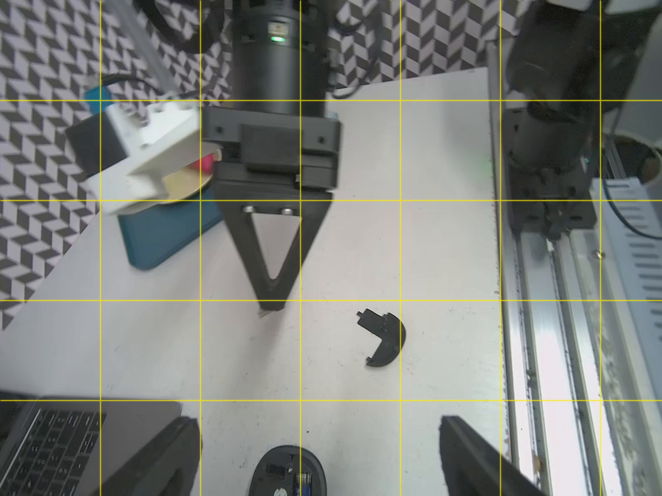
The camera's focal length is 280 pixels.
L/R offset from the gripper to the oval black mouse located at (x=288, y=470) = 0.4 centimetres to the left.
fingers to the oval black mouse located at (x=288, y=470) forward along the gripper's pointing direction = 6.4 centimetres.
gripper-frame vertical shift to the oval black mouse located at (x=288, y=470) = 15.5 centimetres down.
